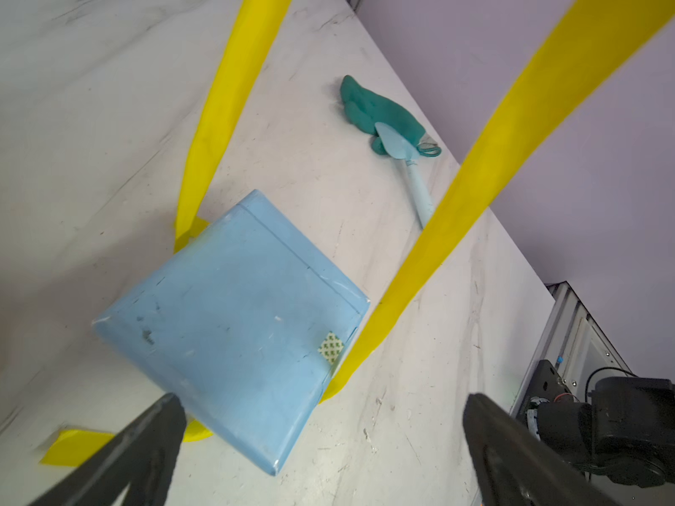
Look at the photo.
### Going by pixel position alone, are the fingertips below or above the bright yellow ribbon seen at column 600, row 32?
below

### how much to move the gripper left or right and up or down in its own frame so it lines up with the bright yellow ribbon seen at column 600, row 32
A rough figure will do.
6 centimetres to the right; 10 centimetres up

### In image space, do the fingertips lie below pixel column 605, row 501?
no

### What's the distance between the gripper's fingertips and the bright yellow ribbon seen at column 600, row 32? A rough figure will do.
12 centimetres

